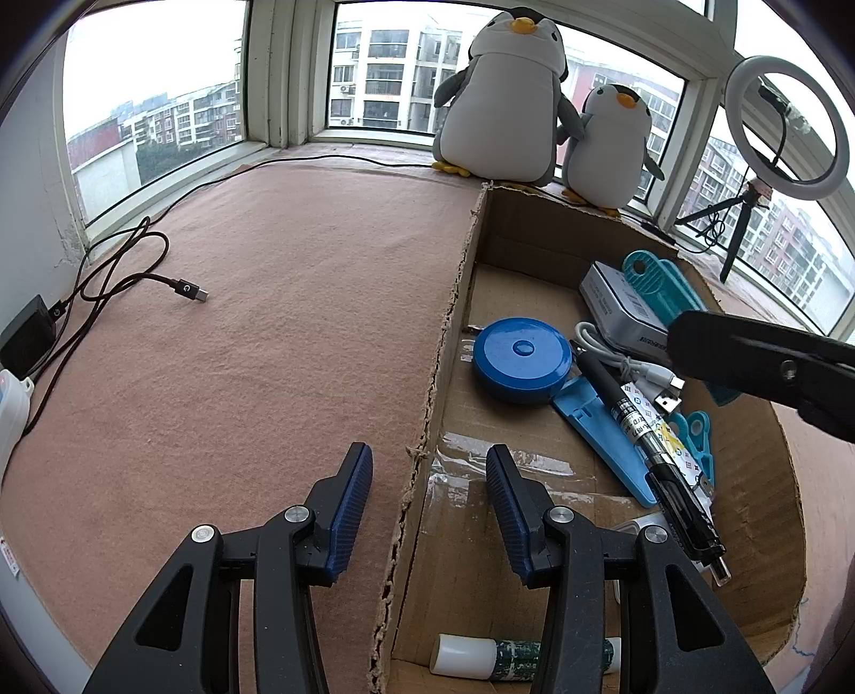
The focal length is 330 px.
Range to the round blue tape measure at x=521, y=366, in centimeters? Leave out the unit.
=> 14.9
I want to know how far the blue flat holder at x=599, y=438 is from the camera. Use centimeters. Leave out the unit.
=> 13.7
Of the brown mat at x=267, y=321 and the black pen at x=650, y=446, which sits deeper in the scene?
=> brown mat
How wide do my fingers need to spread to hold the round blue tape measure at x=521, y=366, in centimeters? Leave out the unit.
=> 4.8
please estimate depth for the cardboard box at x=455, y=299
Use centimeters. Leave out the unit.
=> 10.9
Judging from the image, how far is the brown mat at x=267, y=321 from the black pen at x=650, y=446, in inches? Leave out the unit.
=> 8.1
